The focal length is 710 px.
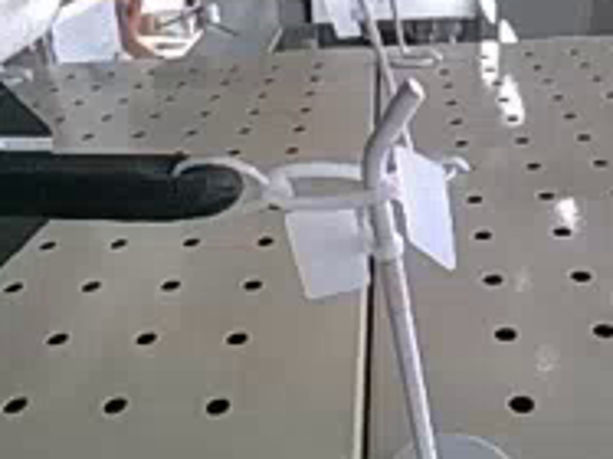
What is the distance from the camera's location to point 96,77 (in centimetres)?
49.5

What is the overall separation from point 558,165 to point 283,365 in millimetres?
166

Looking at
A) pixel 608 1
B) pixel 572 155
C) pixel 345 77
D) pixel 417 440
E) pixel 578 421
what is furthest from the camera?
pixel 608 1

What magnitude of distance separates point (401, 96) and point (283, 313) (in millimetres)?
133

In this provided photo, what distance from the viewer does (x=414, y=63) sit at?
455mm

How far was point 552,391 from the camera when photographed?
19.3 centimetres

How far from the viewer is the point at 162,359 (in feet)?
0.724

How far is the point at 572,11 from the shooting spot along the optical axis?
374.4 centimetres

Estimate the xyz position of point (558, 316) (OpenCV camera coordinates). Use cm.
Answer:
(7.8, 2.7, 22.0)

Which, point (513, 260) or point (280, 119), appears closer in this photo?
point (513, 260)

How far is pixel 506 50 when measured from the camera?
0.465 metres

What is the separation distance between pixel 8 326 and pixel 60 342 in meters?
0.021

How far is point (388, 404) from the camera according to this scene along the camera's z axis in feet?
0.644

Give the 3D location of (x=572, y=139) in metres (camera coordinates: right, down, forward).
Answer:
(0.127, -0.043, 0.332)

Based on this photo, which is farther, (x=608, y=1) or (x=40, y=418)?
(x=608, y=1)

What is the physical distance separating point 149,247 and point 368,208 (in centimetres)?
16.9

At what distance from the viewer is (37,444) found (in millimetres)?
194

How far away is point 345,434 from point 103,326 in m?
0.094

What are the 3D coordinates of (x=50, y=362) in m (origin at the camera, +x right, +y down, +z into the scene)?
(-0.077, 0.040, 0.224)

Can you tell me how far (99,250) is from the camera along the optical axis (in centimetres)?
28.1

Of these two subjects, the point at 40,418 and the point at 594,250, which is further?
the point at 594,250

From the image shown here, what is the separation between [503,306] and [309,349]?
6.3 centimetres

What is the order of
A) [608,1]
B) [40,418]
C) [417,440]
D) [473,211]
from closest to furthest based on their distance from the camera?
[417,440] < [40,418] < [473,211] < [608,1]
